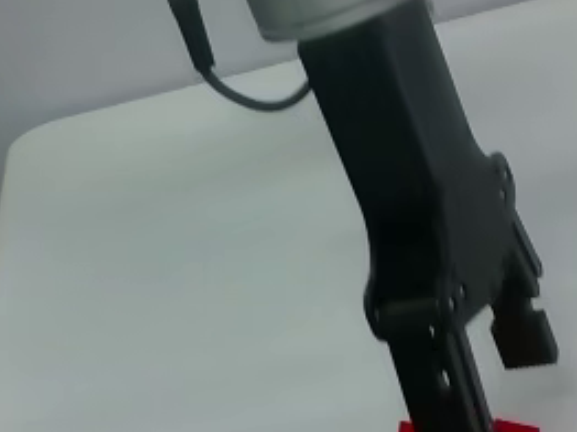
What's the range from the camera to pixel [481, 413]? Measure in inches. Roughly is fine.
17 in

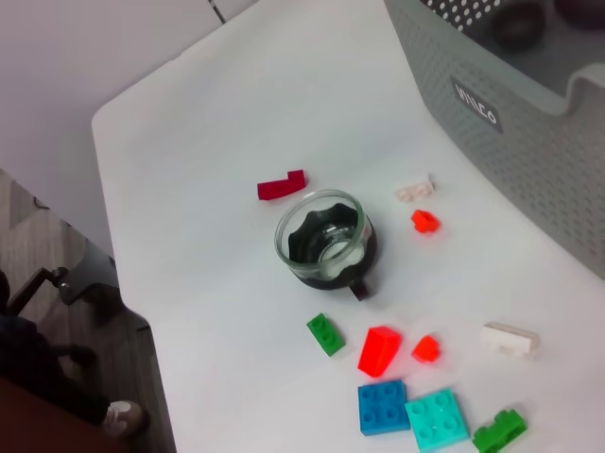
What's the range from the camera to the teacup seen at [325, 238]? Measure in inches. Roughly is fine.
19 in

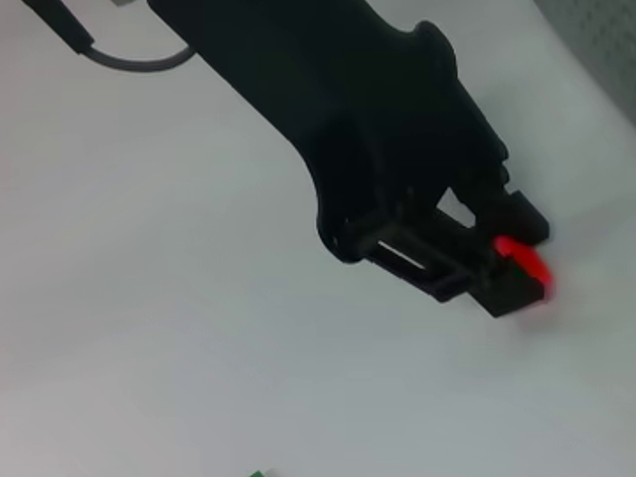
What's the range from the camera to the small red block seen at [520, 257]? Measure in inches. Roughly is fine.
13 in

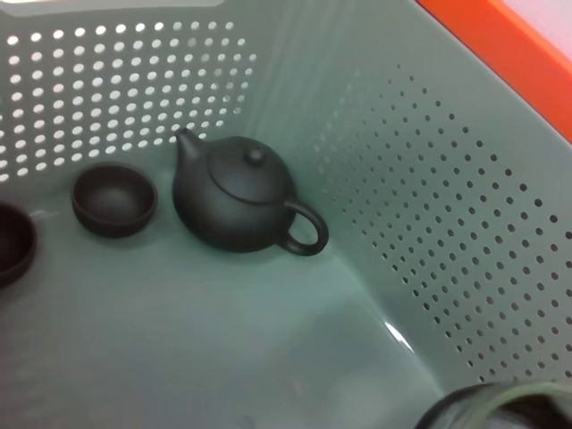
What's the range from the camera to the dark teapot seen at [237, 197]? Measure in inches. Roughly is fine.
13 in

